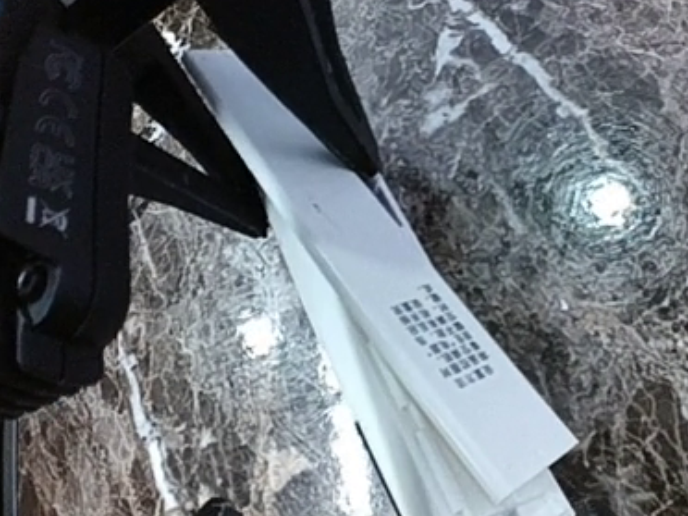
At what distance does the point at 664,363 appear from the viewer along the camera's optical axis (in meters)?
0.14

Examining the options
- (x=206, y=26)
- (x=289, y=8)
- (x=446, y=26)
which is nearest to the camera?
(x=289, y=8)

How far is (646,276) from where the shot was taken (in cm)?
14.8

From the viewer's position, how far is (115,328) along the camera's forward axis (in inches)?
2.91

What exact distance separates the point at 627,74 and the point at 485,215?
0.204 ft

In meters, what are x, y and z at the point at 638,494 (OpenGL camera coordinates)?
(0.067, -0.057, -0.130)

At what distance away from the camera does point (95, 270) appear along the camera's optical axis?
72 millimetres

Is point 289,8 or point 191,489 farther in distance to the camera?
point 191,489

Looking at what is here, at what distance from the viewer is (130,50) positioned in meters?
0.17

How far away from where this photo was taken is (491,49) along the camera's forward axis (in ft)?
0.65

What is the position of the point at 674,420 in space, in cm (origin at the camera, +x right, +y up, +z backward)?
(7.7, -4.0, -13.3)

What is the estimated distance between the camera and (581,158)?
169 mm

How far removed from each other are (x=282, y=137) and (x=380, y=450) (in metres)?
0.09

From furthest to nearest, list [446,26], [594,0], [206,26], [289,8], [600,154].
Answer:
[206,26] > [446,26] > [594,0] > [600,154] > [289,8]

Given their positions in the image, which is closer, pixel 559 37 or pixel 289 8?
pixel 289 8

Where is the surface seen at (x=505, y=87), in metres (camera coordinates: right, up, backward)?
(0.050, 0.053, -0.189)

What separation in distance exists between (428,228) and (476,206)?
0.01 m

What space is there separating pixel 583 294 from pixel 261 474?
0.337 ft

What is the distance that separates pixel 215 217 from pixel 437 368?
0.08 m

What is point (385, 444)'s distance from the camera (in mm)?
133

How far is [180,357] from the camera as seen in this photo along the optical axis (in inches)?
8.11

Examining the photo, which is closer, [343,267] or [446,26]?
[343,267]

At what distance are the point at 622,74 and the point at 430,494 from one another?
0.13 metres
